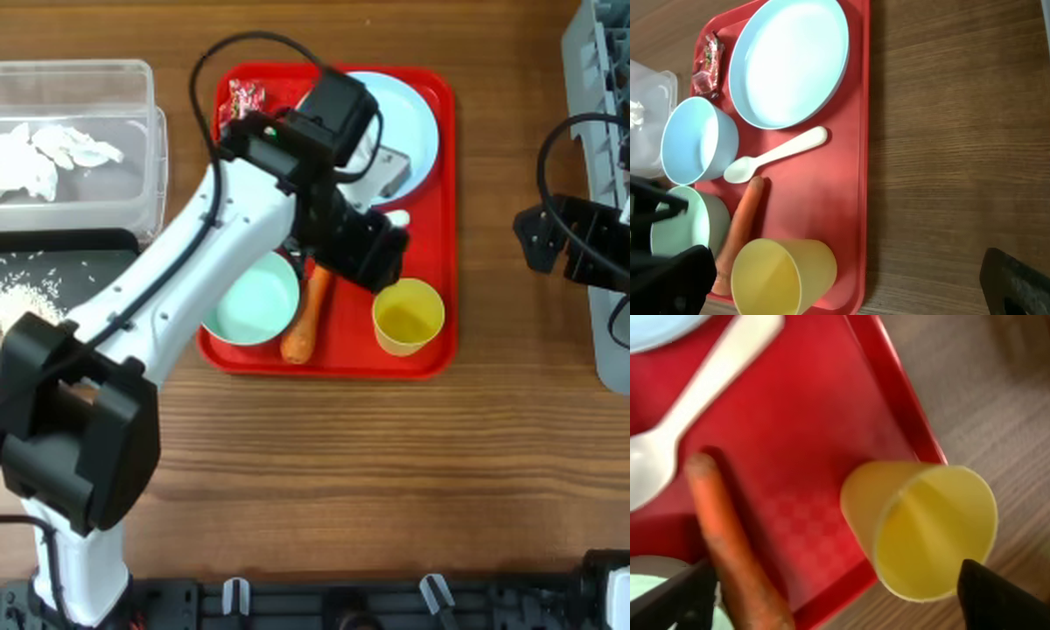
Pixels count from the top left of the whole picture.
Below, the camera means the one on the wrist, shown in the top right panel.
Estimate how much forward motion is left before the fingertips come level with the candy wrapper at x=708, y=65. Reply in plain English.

Estimated 0.373 meters.

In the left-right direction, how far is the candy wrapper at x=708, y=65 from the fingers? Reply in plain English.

0.210 meters to the left, roughly.

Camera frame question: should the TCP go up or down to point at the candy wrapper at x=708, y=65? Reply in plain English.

I'd say up.

